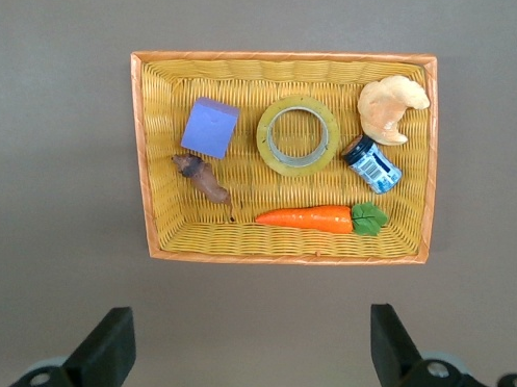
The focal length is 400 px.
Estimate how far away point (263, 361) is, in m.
0.657
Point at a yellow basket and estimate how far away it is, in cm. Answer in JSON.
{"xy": [188, 228], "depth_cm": 60.2}
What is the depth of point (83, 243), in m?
0.625
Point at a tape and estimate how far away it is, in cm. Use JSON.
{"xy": [288, 165], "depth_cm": 56.6}
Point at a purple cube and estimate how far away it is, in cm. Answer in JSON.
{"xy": [209, 129], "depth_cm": 52.8}
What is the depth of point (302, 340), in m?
0.649
